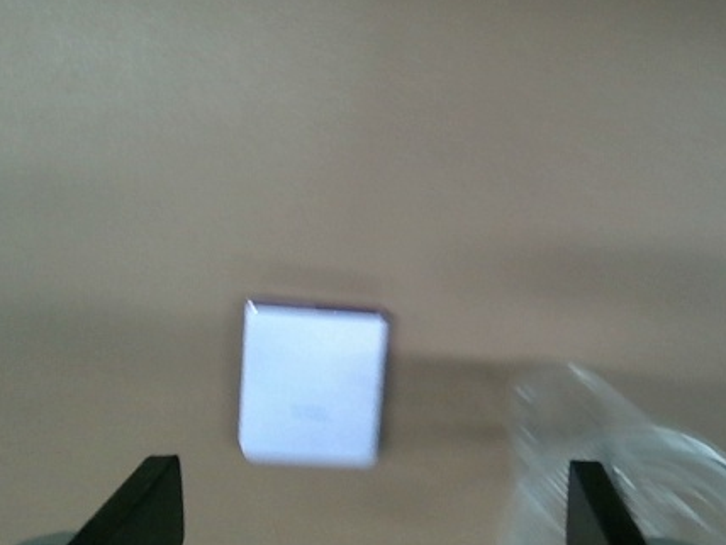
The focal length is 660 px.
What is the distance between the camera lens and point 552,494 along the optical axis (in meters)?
0.235

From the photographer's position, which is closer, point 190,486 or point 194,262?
point 194,262

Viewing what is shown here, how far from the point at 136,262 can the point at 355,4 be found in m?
0.186

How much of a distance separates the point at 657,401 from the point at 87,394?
0.328 meters

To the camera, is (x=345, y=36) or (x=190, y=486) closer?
(x=345, y=36)

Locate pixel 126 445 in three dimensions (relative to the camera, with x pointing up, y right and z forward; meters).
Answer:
(-0.100, -0.136, 0.400)

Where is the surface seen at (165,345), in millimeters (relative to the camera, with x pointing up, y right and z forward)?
(-41, -111, 387)

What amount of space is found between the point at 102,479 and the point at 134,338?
3.50 inches

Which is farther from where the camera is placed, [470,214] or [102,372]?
[102,372]

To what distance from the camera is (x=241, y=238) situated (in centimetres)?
37.1

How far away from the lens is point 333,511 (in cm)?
39.8

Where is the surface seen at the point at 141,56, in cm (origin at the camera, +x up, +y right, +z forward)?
(11.6, -11.8, 35.7)

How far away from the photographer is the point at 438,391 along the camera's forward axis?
1.244 feet

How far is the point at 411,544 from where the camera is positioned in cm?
39.8

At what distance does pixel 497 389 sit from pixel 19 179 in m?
0.291

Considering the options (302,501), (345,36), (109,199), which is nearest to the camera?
(345,36)

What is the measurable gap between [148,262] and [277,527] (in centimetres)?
17.3

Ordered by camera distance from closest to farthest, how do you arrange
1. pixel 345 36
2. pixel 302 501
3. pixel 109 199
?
pixel 345 36 < pixel 109 199 < pixel 302 501

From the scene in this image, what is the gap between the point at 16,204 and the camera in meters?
0.378

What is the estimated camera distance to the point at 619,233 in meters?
0.353

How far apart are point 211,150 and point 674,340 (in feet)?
0.918

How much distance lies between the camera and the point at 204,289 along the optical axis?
0.379 metres

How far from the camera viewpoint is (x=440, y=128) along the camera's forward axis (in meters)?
0.350
